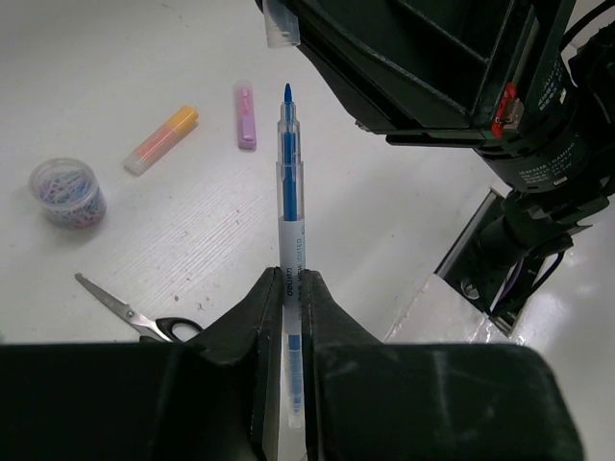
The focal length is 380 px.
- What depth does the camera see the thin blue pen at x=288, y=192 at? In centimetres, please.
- Approximately 12.7 cm.
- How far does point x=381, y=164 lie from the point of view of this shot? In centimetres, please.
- I'd say 56.4 cm.
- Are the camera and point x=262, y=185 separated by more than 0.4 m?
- Yes
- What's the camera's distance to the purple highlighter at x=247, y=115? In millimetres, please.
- It's roughly 519 mm from the lens.
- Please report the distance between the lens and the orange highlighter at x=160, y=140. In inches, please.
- I'd estimate 18.3 in.
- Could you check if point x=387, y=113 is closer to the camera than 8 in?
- Yes
